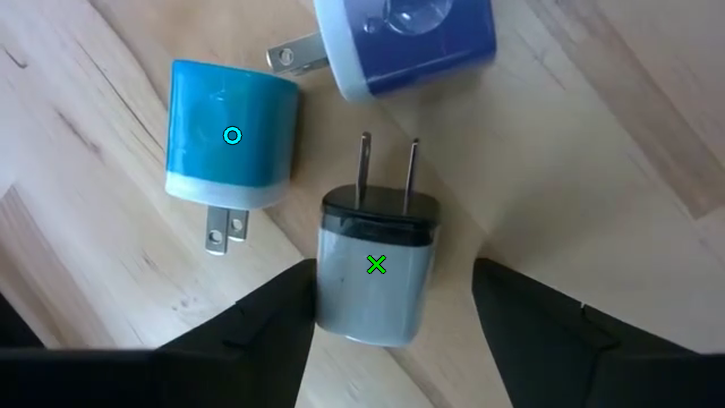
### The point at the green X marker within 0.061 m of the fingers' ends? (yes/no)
Yes

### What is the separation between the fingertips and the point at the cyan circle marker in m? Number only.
0.060

